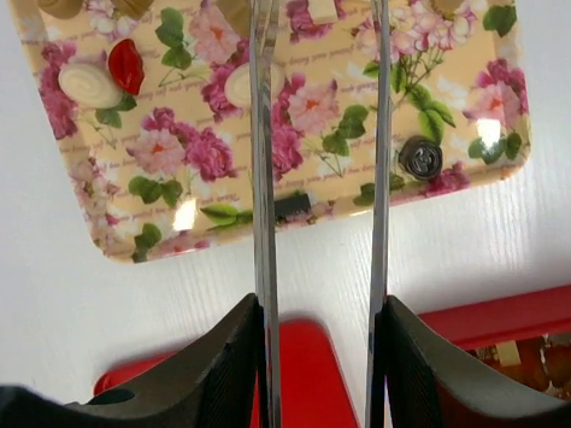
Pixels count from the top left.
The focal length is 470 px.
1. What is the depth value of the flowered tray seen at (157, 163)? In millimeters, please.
Maybe 316mm.
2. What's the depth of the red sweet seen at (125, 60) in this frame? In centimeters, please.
28.9cm, roughly.
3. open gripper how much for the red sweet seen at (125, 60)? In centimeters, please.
Looks like 2.1cm.
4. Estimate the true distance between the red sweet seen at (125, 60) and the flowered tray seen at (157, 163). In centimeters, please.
Estimated: 6.5cm.
